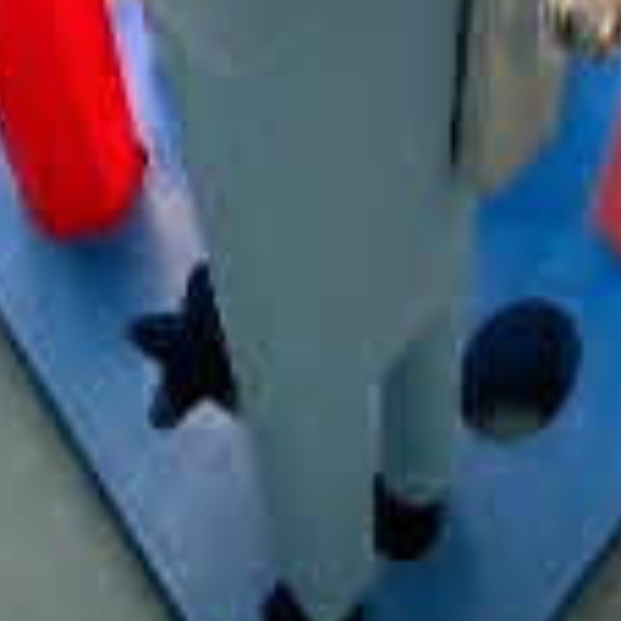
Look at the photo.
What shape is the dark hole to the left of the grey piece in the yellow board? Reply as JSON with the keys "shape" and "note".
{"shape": "star", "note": "The board is blue, not yellow."}
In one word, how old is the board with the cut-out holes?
Unknown
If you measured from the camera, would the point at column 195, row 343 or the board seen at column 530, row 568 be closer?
The board seen at column 530, row 568
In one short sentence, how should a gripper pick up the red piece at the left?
Grip it gently on two opposite sides and lift it straight up.
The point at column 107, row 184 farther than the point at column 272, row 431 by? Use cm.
About 10.7 cm
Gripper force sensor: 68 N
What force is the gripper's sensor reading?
It reads 68 N.
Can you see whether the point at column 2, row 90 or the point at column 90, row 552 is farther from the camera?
The point at column 90, row 552
